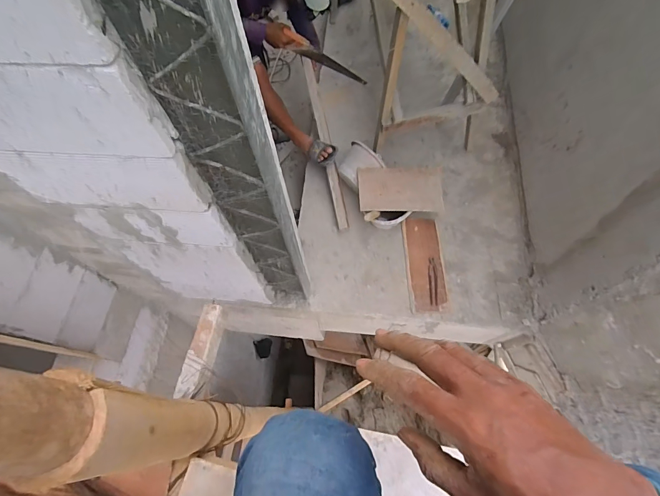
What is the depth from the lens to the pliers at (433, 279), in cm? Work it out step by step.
Edge pixels: (432, 257), (433, 305)
Real size across the view ≈ 21.4 cm
Apparent size = √((433 - 432)² + (305 - 257)²) = 48 px
Focal length ≈ 360 px
Depth = focal length × real size / apparent size = 360 × 21.4 / 48 = 160.5 cm
